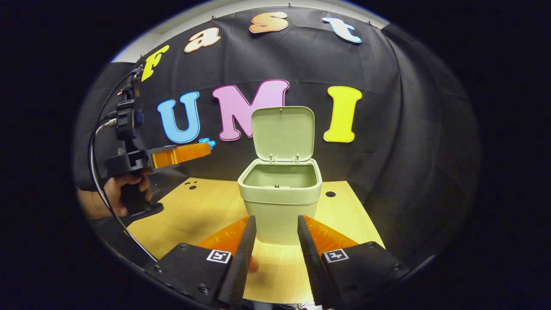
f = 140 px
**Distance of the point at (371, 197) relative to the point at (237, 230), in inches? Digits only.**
34.6

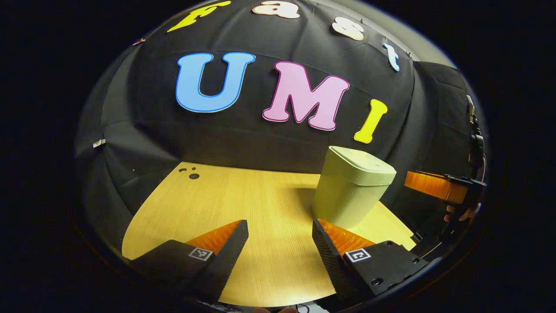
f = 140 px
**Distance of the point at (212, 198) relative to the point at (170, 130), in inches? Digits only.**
15.7

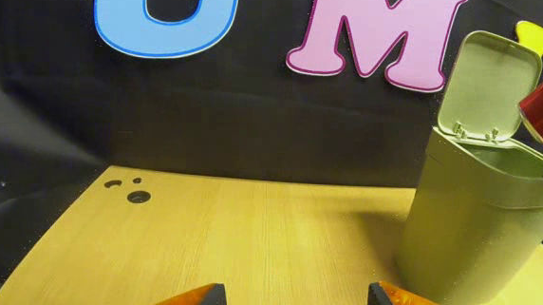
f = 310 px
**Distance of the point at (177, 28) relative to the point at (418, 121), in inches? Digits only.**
21.7

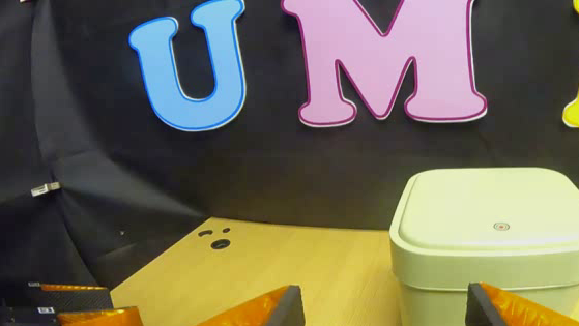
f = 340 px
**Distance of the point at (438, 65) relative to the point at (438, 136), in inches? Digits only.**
5.9

